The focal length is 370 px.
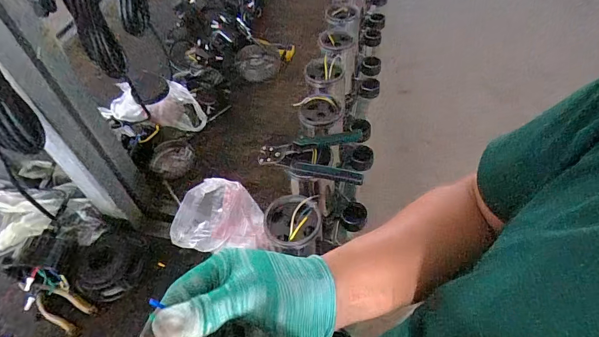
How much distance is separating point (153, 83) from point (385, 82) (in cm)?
70.7

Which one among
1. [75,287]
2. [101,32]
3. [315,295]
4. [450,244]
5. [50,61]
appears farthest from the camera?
[75,287]

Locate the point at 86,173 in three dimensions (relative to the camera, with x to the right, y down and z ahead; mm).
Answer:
(-351, 8, 621)

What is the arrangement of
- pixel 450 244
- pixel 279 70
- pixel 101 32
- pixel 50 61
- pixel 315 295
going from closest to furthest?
1. pixel 315 295
2. pixel 450 244
3. pixel 50 61
4. pixel 101 32
5. pixel 279 70

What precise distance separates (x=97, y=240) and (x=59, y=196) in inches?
4.49

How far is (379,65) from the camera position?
3.463 feet

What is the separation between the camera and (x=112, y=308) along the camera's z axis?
690 mm

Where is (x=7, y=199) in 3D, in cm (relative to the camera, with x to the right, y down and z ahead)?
(-52.0, 5.5, 67.9)

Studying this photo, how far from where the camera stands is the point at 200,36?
1110 mm

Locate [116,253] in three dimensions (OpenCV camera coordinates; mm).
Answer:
(-343, 159, 710)

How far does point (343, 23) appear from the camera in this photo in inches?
35.10

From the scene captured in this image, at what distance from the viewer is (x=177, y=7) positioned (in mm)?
1016

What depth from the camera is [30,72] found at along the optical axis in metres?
0.50

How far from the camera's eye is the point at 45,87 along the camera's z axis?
0.52 meters

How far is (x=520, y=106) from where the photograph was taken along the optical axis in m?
1.08

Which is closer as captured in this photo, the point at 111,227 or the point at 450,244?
the point at 450,244

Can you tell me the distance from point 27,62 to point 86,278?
0.38 m

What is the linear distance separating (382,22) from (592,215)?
1105 millimetres

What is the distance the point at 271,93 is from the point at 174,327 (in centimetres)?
81.2

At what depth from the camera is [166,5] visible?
1.01 metres

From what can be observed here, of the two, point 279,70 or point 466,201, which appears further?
point 279,70

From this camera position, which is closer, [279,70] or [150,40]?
[150,40]

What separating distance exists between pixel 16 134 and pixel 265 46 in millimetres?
738
